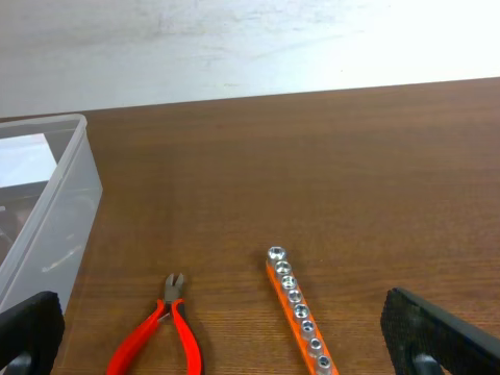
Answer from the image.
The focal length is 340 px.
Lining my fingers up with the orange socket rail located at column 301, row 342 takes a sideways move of 2.1 inches right.
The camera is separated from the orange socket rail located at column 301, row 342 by 9.2 inches.
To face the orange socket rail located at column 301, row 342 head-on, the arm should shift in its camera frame down.
